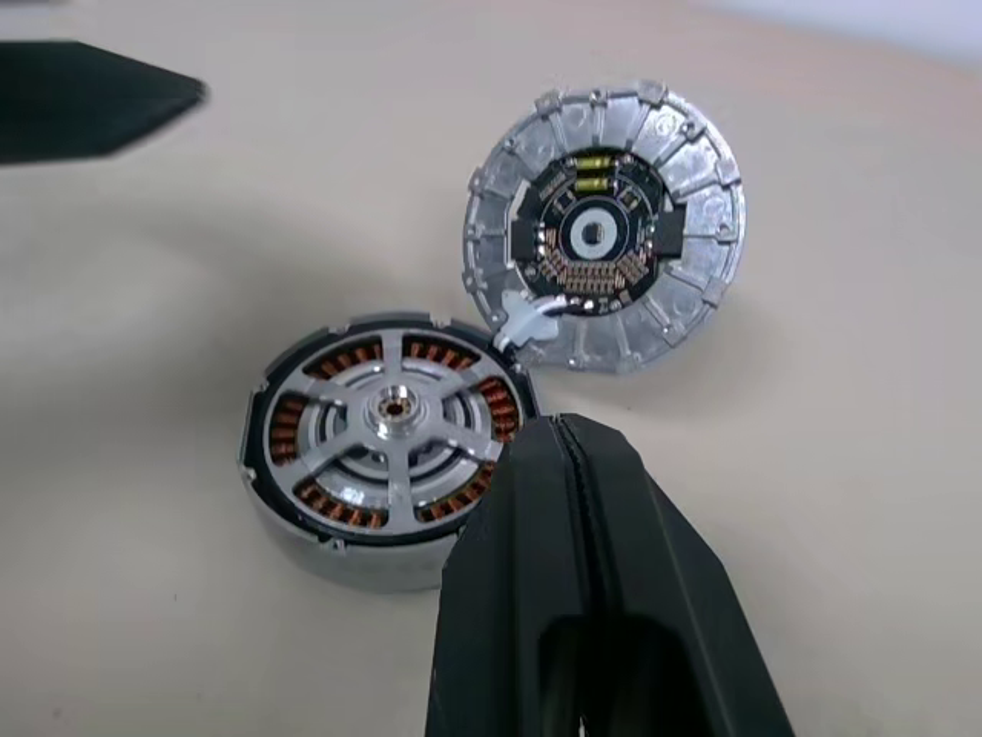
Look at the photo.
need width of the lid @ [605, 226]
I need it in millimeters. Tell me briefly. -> The span of the lid @ [605, 226] from edge to edge is 90 mm.
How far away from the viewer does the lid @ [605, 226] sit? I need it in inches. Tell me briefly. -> The depth of the lid @ [605, 226] is 7.8 in.
